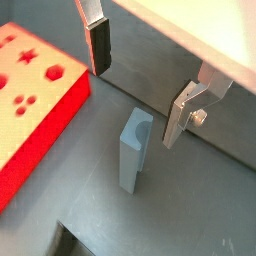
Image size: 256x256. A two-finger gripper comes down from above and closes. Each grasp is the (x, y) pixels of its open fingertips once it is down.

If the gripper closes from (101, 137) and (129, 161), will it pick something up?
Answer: No

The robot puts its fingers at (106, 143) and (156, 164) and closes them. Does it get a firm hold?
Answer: Yes

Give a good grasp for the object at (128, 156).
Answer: [[118, 136], [149, 155]]

